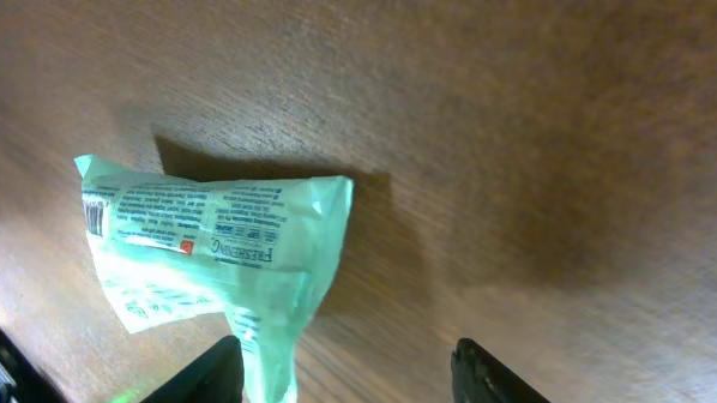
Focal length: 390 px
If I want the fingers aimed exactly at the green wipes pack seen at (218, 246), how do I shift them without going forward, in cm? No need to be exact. 4 cm to the left, 1 cm up
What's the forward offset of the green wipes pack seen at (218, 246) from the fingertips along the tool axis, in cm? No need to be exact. About 4 cm
